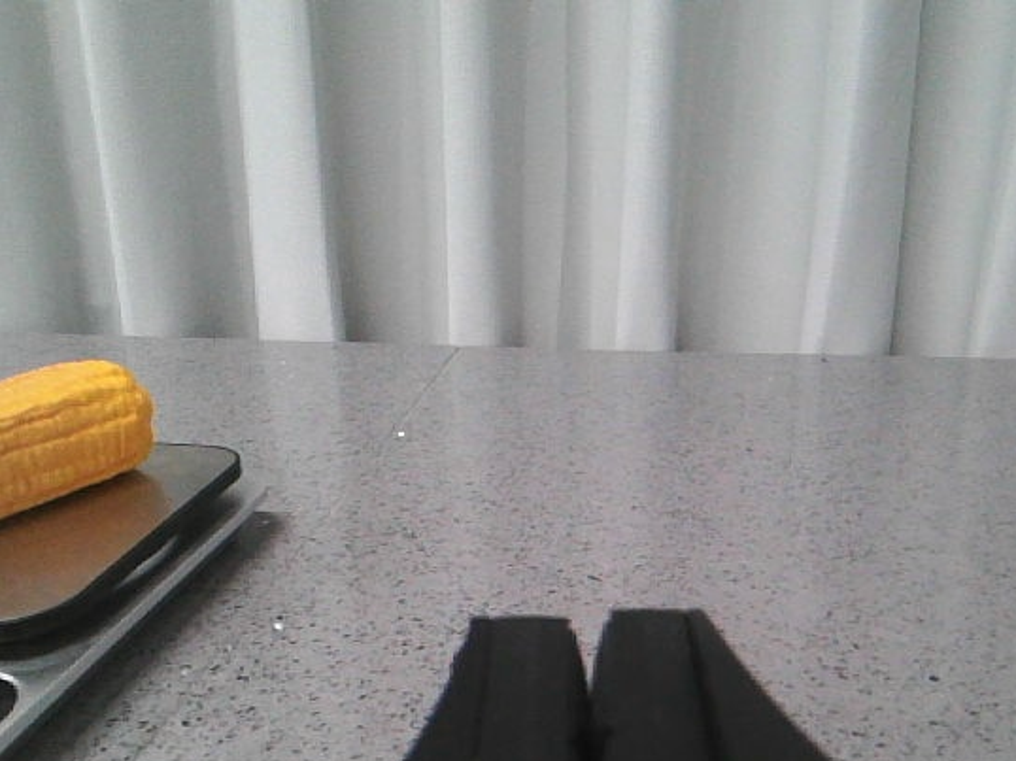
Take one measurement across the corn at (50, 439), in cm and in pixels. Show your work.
True span: about 4.7 cm
Endpoints: (29, 373), (68, 491)
Span in the image = sqrt((68 - 29)^2 + (491 - 373)^2) = 124 px
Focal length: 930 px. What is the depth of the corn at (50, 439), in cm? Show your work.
Depth = focal length * true span / span in the image = 930 * 4.7 / 124 = 35.2 cm
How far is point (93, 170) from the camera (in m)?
0.725
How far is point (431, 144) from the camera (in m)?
0.696
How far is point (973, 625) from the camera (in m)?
0.346
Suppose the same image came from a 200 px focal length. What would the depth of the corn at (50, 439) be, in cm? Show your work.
Depth = focal length * true span / span in the image = 200 * 4.7 / 124 = 7.6 cm
